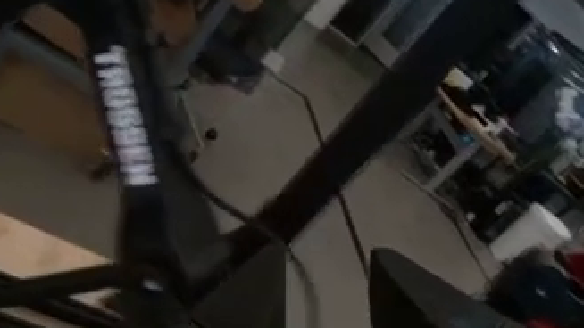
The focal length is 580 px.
Would you say the spot at pixel (572, 2) or the spot at pixel (91, 159) is farther from the camera?
Answer: The spot at pixel (572, 2)
Which is the more faraway one, the spot at pixel (40, 38) or the spot at pixel (486, 246)?
Answer: The spot at pixel (486, 246)
For this image, determine the depth of the spot at pixel (240, 54).
Answer: Approximately 2.83 m
What distance separates the spot at pixel (49, 305) from the camera?
Answer: Approximately 0.66 m
How far back from the lens is the spot at pixel (179, 198)?
Answer: Approximately 0.40 m
How far do you reckon the spot at pixel (40, 38) is from the spot at pixel (91, 159)?
Answer: Approximately 0.54 m
